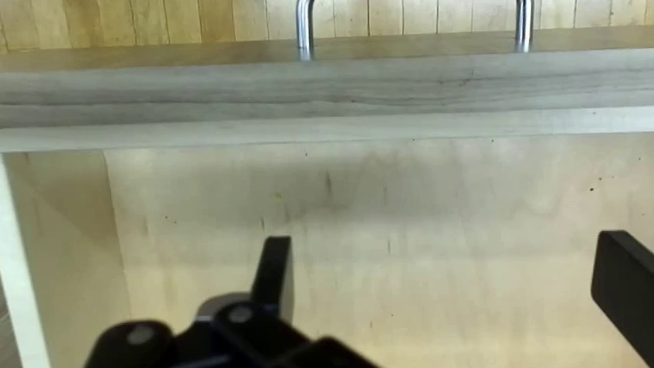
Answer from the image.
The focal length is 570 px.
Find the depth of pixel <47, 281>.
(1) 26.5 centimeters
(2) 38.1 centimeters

(1) 26.5 centimeters

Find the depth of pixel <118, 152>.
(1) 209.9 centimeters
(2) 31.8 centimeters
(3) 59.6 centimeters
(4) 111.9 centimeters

(2) 31.8 centimeters

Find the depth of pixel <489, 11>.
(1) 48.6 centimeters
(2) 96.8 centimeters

(2) 96.8 centimeters

